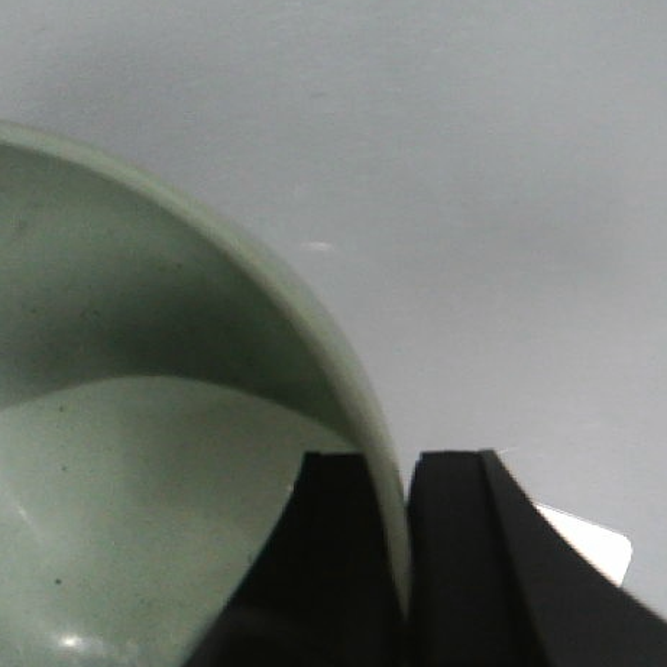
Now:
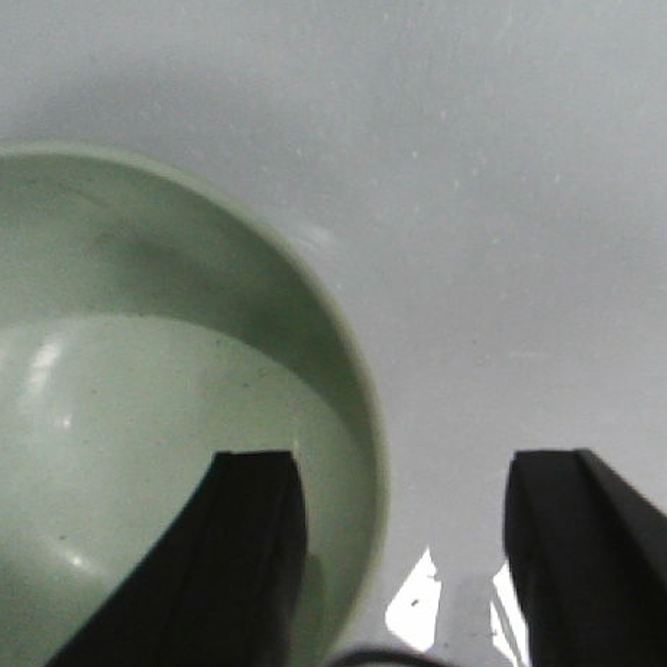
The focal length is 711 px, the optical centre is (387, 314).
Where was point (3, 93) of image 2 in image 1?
out of view
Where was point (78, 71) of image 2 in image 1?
out of view
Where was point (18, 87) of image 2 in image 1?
out of view
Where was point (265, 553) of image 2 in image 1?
on the gripper
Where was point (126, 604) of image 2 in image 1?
on the gripper
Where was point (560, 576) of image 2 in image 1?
on the gripper
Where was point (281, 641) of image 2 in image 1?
on the gripper
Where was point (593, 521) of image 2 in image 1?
on the gripper
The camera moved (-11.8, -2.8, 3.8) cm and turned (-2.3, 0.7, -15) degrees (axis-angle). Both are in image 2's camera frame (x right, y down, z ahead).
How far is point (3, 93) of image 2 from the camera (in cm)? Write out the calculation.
In image 1: out of view, so can't triangulate
Depth ≈ 20.0 cm
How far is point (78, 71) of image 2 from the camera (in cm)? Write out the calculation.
In image 1: out of view, so can't triangulate
Depth ≈ 19.8 cm
